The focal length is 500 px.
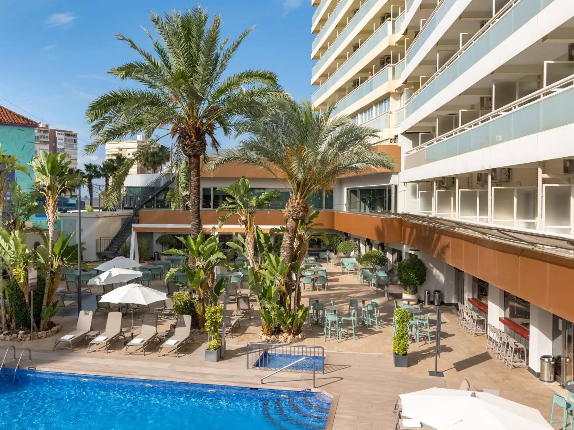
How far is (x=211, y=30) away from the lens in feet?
62.8

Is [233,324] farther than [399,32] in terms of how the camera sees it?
No

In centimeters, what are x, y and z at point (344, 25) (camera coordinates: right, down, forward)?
(481, -1602, 4226)

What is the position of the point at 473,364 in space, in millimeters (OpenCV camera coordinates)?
(5851, 4715, 15782)

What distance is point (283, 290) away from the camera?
59.9 feet

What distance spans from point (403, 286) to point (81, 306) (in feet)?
55.2

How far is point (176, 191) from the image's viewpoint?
2303 cm

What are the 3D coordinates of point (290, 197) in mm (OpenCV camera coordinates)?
(119, -681, 19115)

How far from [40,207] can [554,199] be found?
1780cm

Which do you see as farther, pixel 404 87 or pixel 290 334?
pixel 404 87

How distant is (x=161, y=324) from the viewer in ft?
66.8

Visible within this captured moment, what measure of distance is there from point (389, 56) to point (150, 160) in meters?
46.1

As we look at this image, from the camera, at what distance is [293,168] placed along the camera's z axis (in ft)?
61.3

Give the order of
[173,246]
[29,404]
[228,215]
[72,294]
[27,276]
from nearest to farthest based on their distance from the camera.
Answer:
[29,404]
[27,276]
[228,215]
[72,294]
[173,246]

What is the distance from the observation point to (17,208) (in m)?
18.5

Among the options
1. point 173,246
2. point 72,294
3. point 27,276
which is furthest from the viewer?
point 173,246

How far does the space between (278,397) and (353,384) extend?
215cm

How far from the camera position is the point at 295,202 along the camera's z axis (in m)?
19.0

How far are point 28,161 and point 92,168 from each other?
119 ft

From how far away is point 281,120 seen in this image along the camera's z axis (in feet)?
62.6

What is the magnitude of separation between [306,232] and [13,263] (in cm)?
1104

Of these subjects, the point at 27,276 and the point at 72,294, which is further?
the point at 72,294

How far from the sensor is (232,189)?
790 inches
